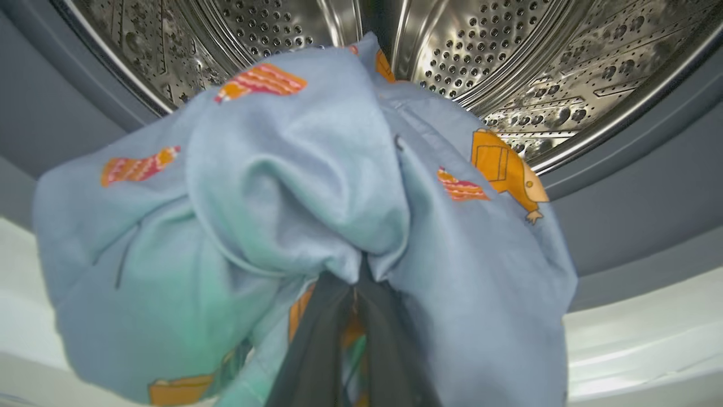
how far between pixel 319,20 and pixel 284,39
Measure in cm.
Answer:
approx. 4.9 cm
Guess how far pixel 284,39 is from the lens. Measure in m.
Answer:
approx. 0.339 m
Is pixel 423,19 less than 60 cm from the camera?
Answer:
yes
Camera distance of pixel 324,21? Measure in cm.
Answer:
approx. 33.6 cm
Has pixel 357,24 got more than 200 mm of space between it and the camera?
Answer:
yes
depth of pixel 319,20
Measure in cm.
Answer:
approx. 33.5 cm
